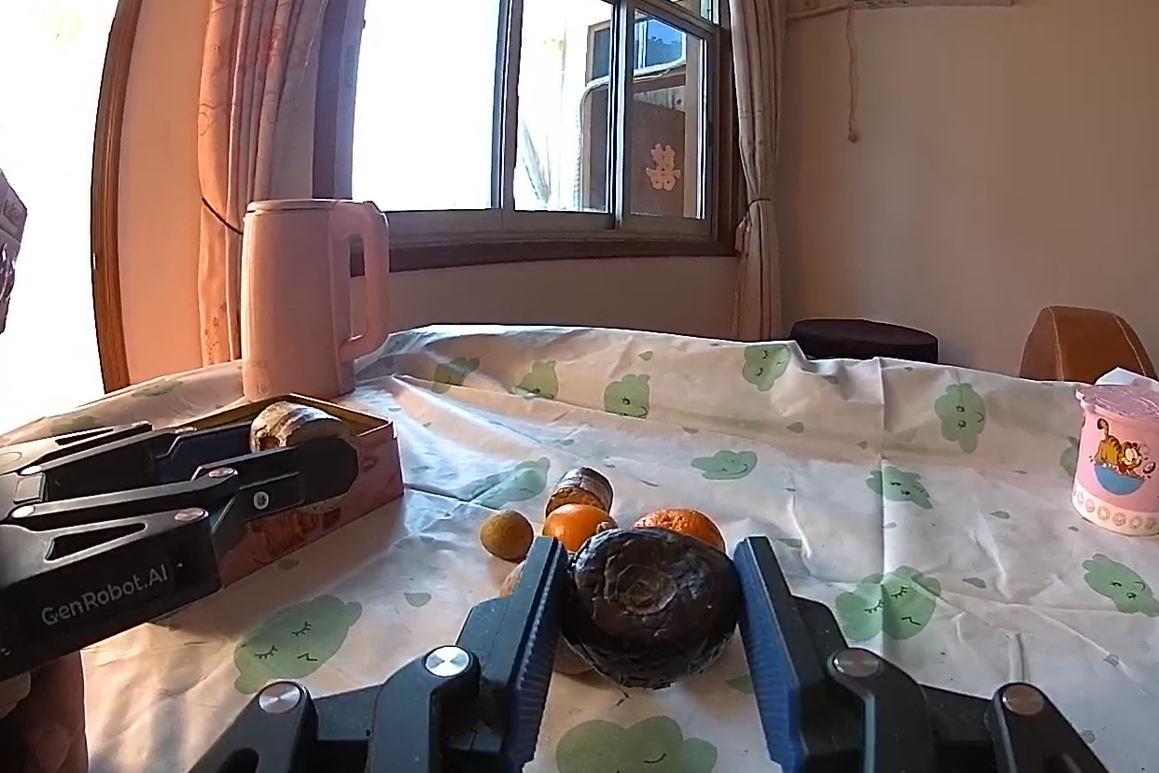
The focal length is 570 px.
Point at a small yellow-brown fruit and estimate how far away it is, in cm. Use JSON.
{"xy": [507, 533], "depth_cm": 27.7}
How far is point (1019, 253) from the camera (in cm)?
197.1
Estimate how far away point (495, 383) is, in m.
0.55
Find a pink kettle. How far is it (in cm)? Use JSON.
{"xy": [304, 246], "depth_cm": 49.4}
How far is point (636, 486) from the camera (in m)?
0.36
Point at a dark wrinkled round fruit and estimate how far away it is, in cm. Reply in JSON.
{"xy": [651, 600], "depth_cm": 10.4}
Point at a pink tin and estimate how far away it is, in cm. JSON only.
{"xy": [1118, 483], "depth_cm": 27.9}
